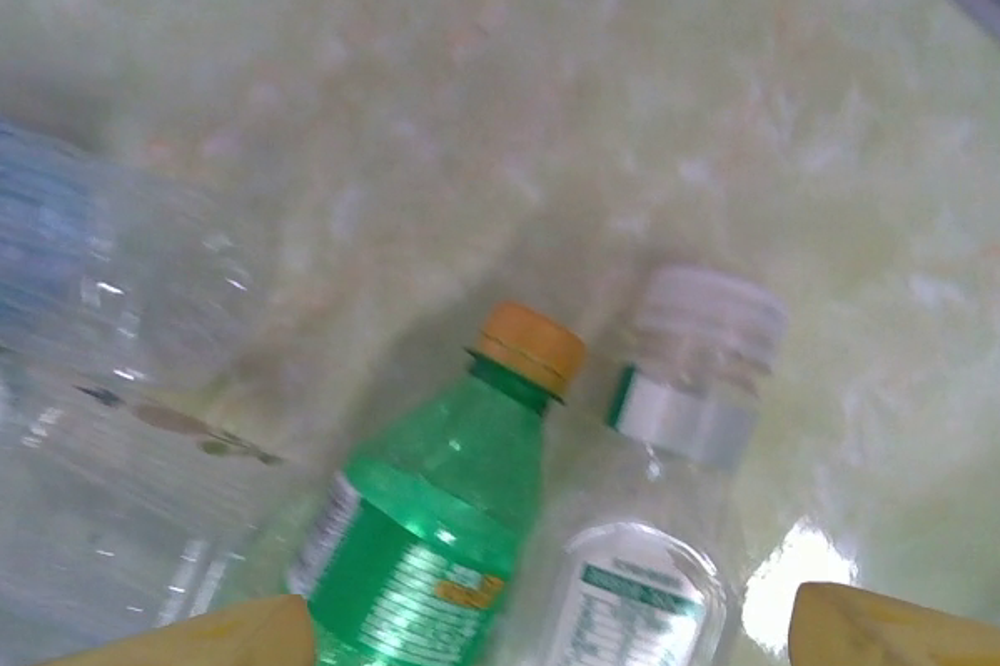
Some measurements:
Suppose the barcode at (343, 504) leans over sideways onto the orange cap at (521, 338). Which side of the barcode at (343, 504) should be propped, left or right, camera's view?
right
An arm moving in from the image's left side grabs the first object it reaches horizontally. Which is it, the orange cap at (521, 338) or the barcode at (343, 504)?
the barcode
